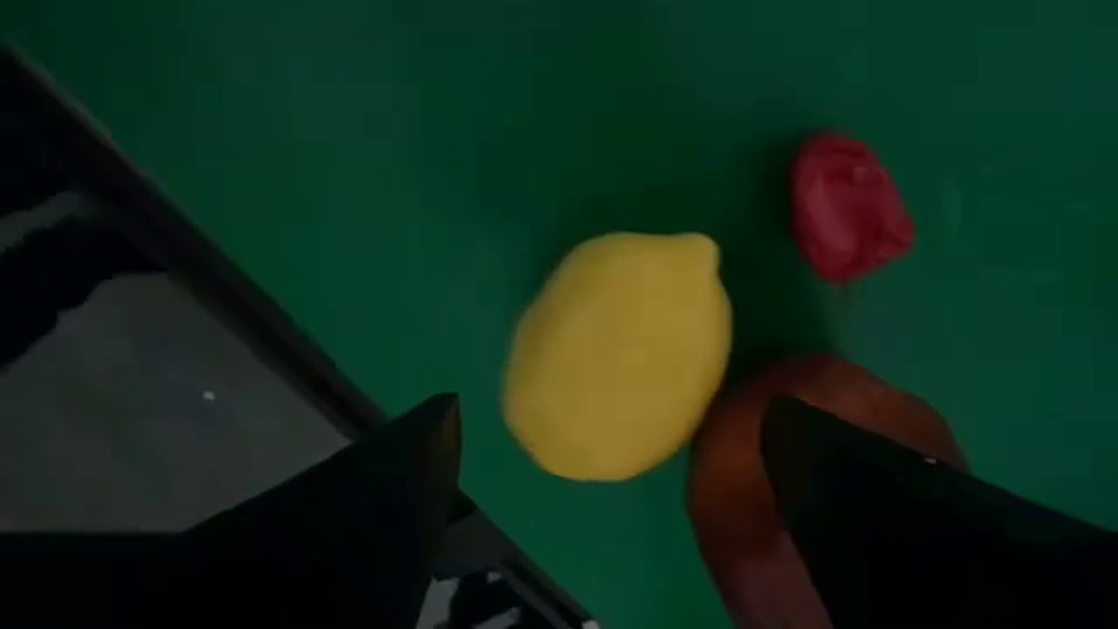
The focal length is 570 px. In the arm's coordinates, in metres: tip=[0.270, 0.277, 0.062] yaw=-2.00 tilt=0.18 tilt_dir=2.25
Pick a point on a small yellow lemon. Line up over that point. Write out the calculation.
Small yellow lemon: pixel (621, 378)
Spot straight below the gripper: (618, 361)
Offset right in the picture ≈ 0.001 m
Offset up in the picture ≈ -0.004 m
Picture right, in the arm's axes = (cos(yaw), sin(yaw)) = (cos(-2.00), sin(-2.00)) = (-0.416, -0.909)
Picture up, in the arm's axes = (-sin(yaw), cos(yaw)) = (0.909, -0.416)
Move = offset right × picture right + offset up × picture up = 0.001 × (-0.416, -0.909) + (-0.004) × (0.909, -0.416) = (-0.004, 0.001) m
Target = tip + move = (0.270, 0.277) + (-0.004, 0.001) = (0.266, 0.278) m
Distance to move = √((-0.004)² + 0.001²) = 0.004 m
Lined up already (within 0.02 m)? 0.004 < 0.02, so yes
